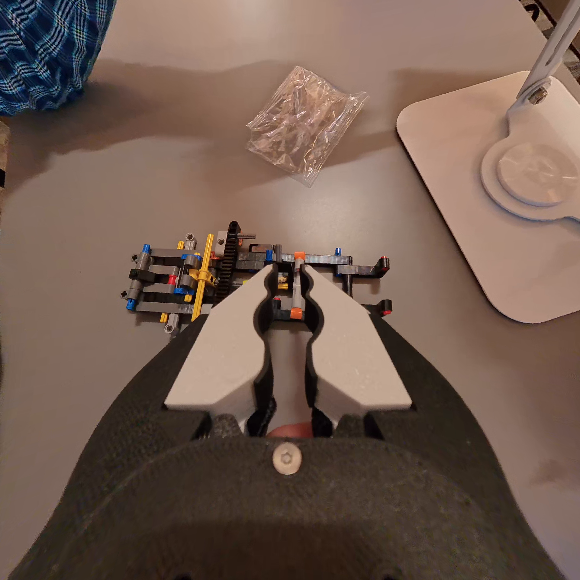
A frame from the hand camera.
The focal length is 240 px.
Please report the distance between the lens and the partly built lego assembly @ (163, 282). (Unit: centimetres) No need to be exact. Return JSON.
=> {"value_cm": 21}
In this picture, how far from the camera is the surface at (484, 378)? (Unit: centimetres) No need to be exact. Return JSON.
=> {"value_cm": 18}
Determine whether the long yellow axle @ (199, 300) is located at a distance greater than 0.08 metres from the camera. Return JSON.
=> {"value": true}
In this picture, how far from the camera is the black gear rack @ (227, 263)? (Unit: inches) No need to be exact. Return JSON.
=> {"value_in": 8}
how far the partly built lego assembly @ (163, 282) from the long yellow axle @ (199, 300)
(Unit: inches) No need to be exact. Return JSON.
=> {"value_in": 2}
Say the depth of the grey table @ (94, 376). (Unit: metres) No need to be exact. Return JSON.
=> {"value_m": 0.19}
